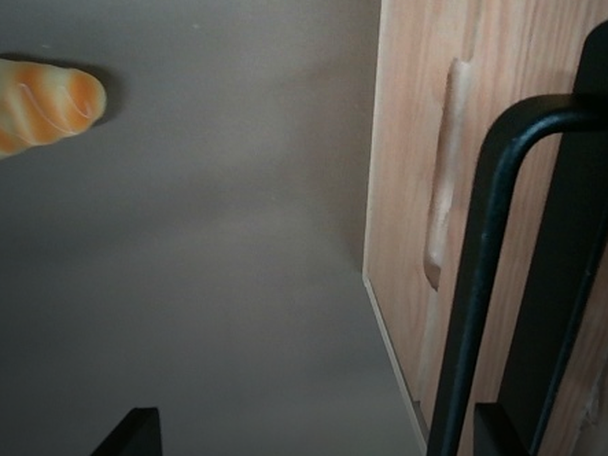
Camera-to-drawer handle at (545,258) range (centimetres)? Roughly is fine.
About 17 centimetres.
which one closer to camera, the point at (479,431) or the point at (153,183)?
The point at (479,431).
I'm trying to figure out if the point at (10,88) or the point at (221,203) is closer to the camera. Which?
The point at (10,88).
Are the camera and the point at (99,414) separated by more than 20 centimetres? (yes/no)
Yes.
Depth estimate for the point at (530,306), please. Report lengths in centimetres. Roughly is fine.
About 18 centimetres.
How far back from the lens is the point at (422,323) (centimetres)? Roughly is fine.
About 31 centimetres.
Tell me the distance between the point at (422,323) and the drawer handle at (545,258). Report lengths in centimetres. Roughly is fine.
About 15 centimetres.
